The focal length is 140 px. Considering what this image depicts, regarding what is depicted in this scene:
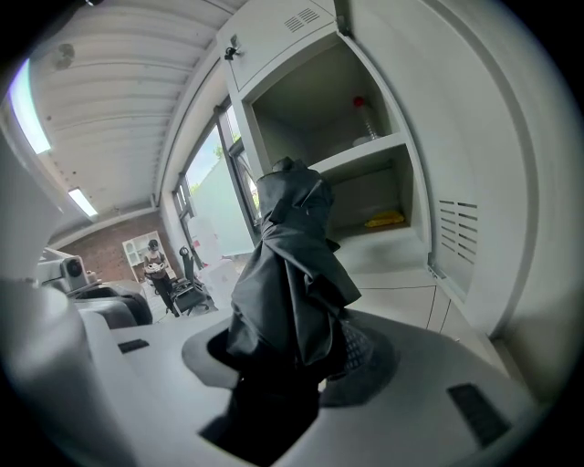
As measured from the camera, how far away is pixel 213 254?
3.984 ft

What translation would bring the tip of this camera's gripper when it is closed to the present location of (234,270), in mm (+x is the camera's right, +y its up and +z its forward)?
(-560, -296, 1178)

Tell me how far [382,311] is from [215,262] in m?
1.364

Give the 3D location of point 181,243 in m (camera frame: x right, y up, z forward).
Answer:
(-2.610, -0.206, 2.751)

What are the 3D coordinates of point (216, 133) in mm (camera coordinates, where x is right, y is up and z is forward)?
(-939, 1281, 1375)

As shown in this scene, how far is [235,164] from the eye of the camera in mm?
1270

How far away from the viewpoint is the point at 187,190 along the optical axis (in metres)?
2.219

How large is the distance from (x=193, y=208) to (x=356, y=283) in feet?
9.520

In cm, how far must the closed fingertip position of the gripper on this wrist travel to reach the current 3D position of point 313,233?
6.0

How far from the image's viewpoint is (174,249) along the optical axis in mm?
3006

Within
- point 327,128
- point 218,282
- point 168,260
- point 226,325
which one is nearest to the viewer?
point 226,325

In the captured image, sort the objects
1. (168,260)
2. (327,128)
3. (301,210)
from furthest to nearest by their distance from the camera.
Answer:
(168,260), (327,128), (301,210)

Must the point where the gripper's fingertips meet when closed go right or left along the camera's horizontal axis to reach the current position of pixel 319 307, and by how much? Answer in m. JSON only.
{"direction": "right", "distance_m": 0.027}

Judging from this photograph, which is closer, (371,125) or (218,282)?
(371,125)

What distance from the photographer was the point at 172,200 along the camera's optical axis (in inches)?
103.93

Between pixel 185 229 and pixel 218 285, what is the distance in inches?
100.59

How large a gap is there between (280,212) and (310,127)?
0.526m

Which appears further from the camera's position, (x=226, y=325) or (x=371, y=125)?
(x=371, y=125)

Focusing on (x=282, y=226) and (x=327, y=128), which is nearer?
(x=282, y=226)

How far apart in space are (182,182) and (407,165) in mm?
3164

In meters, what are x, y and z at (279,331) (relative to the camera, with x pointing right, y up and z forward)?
(-0.008, -0.062, 0.078)

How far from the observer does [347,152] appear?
0.213 metres

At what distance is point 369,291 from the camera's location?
21.2cm

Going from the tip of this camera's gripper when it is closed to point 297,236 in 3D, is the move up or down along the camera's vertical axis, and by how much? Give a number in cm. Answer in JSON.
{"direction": "up", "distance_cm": 5.2}

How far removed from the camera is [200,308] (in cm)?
193.6

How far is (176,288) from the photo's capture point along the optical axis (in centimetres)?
169.8

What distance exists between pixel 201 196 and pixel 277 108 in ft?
7.326
